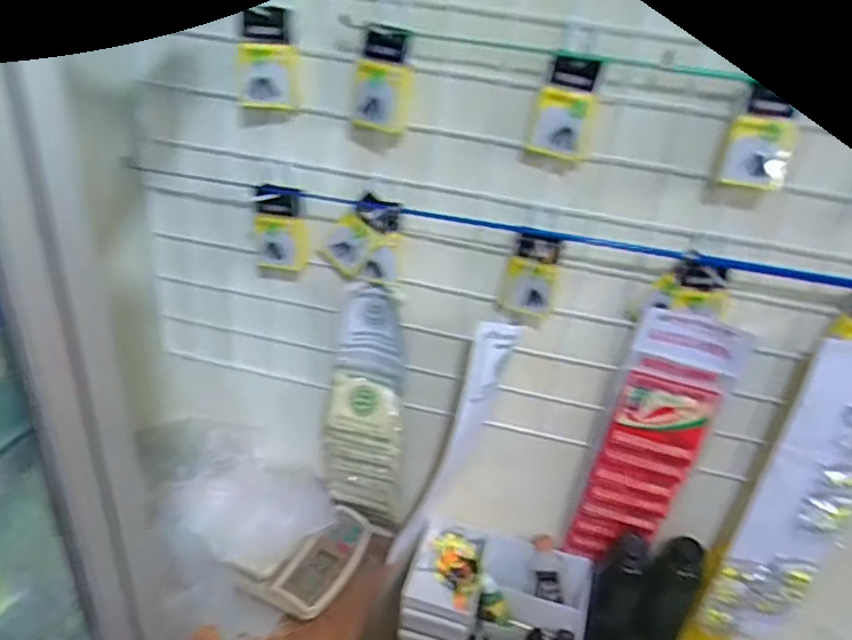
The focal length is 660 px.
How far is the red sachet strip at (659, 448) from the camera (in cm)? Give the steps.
Endpoints: (701, 314), (596, 558)
Physical size ~ 31.1 cm
Apparent size = sqrt((701 - 596)**2 + (558 - 314)**2) = 266 px
Distance = focal length * physical size / apparent size = 660 * 31.1 / 266 = 77.2 cm
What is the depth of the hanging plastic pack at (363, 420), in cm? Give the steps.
Endpoints: (372, 283), (361, 513)
Physical size ~ 28.9 cm
Apparent size = sqrt((372 - 361)**2 + (513 - 283)**2) = 230 px
Distance = focal length * physical size / apparent size = 660 * 28.9 / 230 = 82.9 cm
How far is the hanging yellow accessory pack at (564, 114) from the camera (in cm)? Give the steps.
Endpoints: (575, 54), (554, 158)
Physical size ~ 10.2 cm
Apparent size = sqrt((575 - 554)**2 + (158 - 54)**2) = 106 px
Distance = focal length * physical size / apparent size = 660 * 10.2 / 106 = 63.5 cm
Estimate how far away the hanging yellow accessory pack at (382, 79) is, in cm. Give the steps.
Endpoints: (389, 26), (377, 131)
Physical size ~ 10.2 cm
Apparent size = sqrt((389 - 377)**2 + (131 - 26)**2) = 106 px
Distance = focal length * physical size / apparent size = 660 * 10.2 / 106 = 63.5 cm
